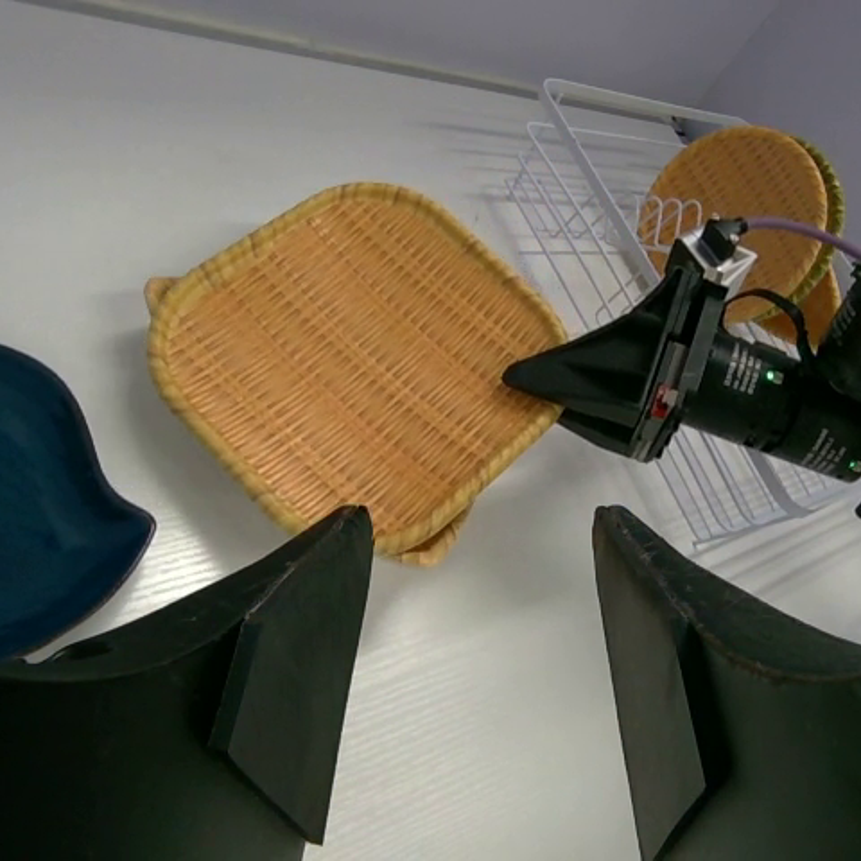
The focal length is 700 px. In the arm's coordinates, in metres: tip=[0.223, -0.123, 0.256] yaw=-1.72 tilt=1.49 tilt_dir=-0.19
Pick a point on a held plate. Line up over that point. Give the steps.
Held plate: pixel (339, 341)
Spot straight below the gripper: (248, 733)
Gap right in the image ≈ -0.001 m
Gap up in the image ≈ 0.195 m
Image right, in the arm's axes = (cos(yaw), sin(yaw)) = (cos(-1.72), sin(-1.72)) = (-0.149, -0.989)
Image up, in the arm's axes = (-sin(yaw), cos(yaw)) = (0.989, -0.149)
Move = gap right · image right + gap up · image up = -0.001 · (-0.149, -0.989) + 0.195 · (0.989, -0.149) = (0.193, -0.028) m
Goal = tip + move = (0.223, -0.123) + (0.193, -0.028) = (0.416, -0.151) m
Length of the move = √(0.193² + (-0.028)²) = 0.195 m
Lined up to begin with (within 0.02 m)? 0.195 ≥ 0.02, so no
